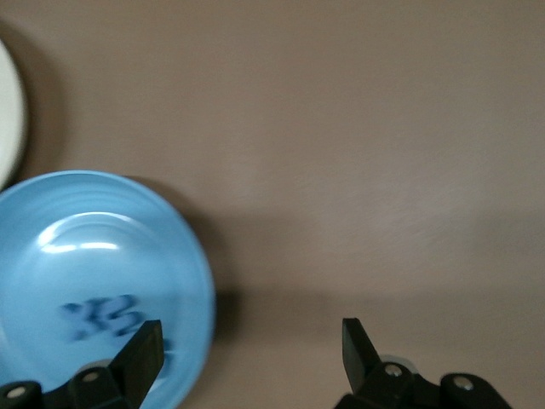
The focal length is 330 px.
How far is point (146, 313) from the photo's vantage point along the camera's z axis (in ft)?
0.824

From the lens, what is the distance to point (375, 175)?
25.5cm

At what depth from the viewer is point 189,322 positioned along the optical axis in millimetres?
244

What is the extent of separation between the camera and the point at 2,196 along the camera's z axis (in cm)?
23.6

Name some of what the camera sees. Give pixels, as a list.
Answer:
- beige plate (8, 119)

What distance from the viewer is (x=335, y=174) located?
25.7cm

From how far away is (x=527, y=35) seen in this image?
0.843 ft

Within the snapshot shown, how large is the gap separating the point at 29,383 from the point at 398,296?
0.227 metres

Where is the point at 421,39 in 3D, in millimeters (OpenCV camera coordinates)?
(117, -132, 259)

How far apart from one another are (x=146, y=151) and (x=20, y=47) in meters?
0.138

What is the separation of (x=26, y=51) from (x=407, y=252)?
34.8 centimetres

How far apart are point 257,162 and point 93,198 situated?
12.9 centimetres

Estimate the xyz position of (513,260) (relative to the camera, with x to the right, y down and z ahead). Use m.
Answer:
(0.183, 0.042, 0.249)

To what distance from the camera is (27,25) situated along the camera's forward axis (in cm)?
27.1

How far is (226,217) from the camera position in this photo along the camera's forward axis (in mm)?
258
